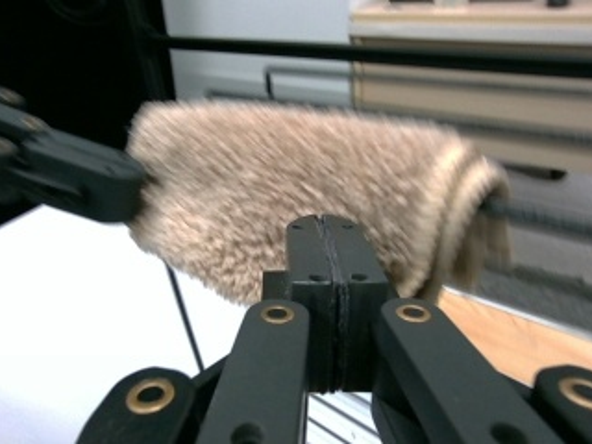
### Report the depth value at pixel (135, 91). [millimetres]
1588 millimetres

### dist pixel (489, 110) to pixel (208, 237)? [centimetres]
130.8 centimetres

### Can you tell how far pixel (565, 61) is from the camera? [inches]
31.1 inches

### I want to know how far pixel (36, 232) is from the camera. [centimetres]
59.0 centimetres

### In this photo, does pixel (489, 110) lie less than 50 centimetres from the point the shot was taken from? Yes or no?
no

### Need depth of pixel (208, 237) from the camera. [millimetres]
151 millimetres

